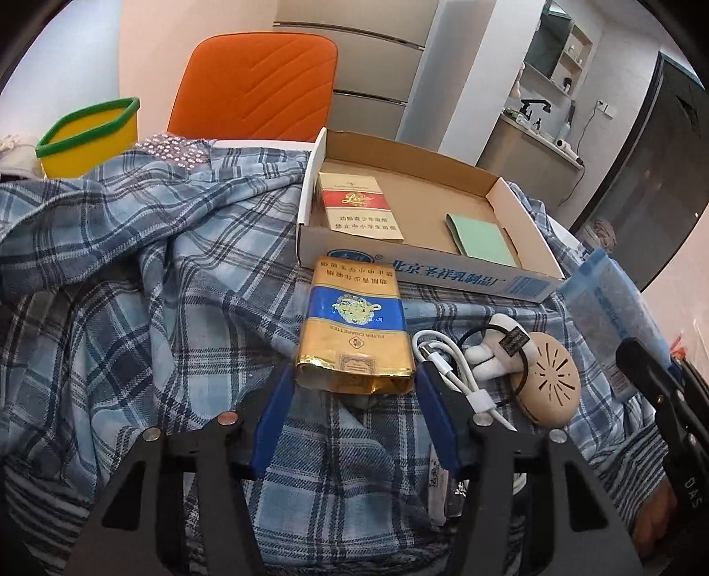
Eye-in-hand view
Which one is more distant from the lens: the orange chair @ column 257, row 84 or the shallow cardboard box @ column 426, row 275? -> the orange chair
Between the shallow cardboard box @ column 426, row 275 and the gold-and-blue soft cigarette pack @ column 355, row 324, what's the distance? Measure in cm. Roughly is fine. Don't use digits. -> eight centimetres
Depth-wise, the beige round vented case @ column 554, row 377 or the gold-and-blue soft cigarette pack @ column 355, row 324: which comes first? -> the gold-and-blue soft cigarette pack
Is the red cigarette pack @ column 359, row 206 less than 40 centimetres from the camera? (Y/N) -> Y
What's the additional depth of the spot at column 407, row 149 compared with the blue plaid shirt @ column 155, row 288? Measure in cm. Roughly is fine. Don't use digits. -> sixteen centimetres
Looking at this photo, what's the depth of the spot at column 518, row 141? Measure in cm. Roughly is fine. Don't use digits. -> ninety-nine centimetres
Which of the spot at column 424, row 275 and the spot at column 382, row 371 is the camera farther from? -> the spot at column 424, row 275
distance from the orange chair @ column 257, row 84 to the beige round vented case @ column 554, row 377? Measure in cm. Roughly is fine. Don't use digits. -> sixty-four centimetres
